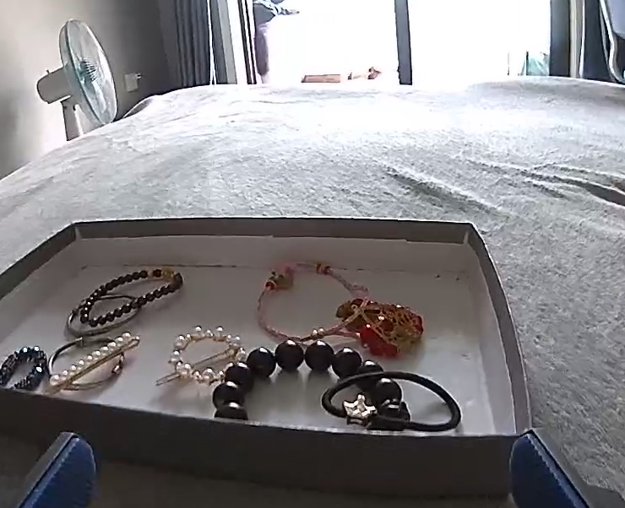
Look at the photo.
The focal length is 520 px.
Prompt: farther from camera: the surface at (552, 362) than the tray at (220, 448)? True or false?
Response: True

Prompt: Compared to the surface at (11, 3), how much farther from the lens is the surface at (209, 32), in cm?
Response: 83.1 cm

Prompt: How far off is the tray at (220, 448) from the surface at (216, 435), in cm?
Response: 0.7 cm

Prompt: What's the distance to the surface at (403, 368) from the camera position, in cm?
Response: 25.1 cm

Prompt: Depth of the surface at (216, 435) from the viewer, in cm?
Response: 17.5 cm

